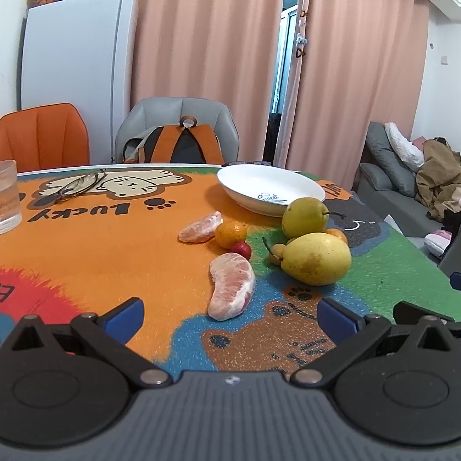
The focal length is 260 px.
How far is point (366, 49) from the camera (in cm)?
146.7
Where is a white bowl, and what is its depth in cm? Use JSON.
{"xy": [270, 189], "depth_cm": 52.8}
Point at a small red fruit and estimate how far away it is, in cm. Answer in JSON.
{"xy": [242, 249], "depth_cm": 31.0}
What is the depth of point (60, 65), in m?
0.801
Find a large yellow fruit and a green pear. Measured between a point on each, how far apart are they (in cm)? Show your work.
Large yellow fruit: at (316, 259), depth ≈ 26.4 cm
Green pear: at (304, 217), depth ≈ 33.2 cm
Gap across the image ≈ 4.8 cm
Depth gap = 33.2 − 26.4 = 6.8 cm
Distance = √(gap across the image² + depth gap²) = √(4.8² + 6.8²) = 8.3 cm
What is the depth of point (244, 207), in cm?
44.9
